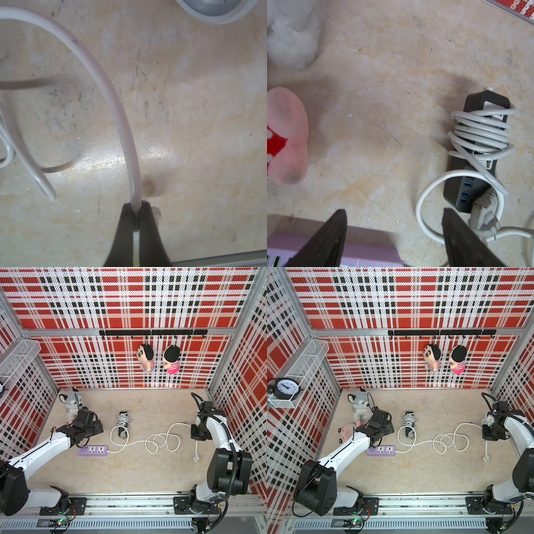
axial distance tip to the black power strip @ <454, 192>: 9.0 cm
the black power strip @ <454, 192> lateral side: right
